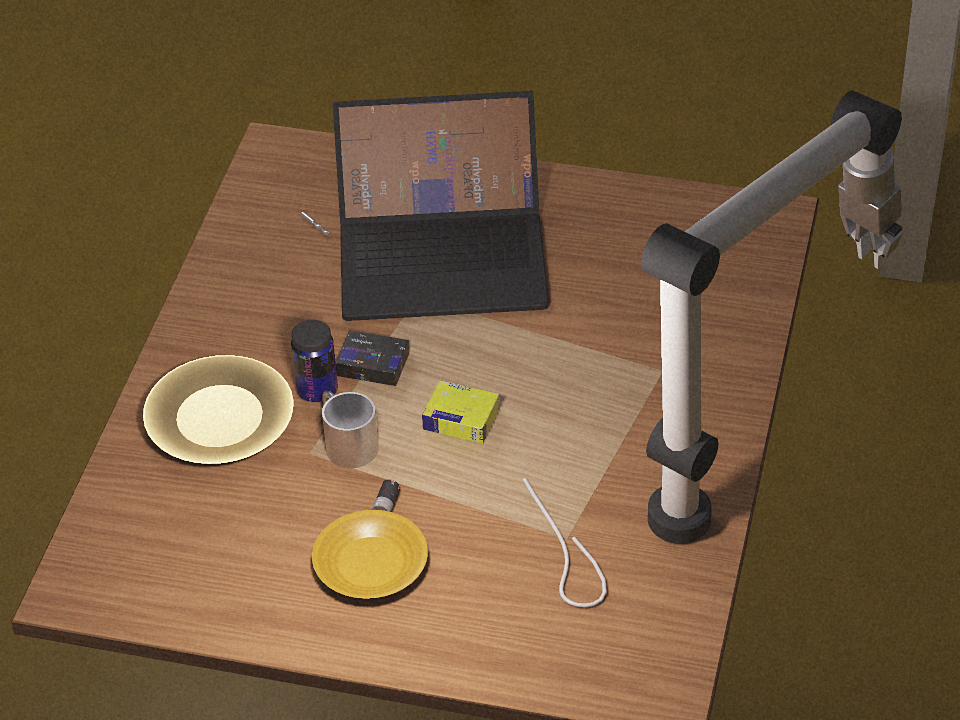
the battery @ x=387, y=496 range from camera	330 cm.
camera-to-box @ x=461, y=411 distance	340 cm.
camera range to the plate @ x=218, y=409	345 cm.
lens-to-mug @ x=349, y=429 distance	332 cm.
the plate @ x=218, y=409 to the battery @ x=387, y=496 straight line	32 cm.
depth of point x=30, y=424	475 cm.
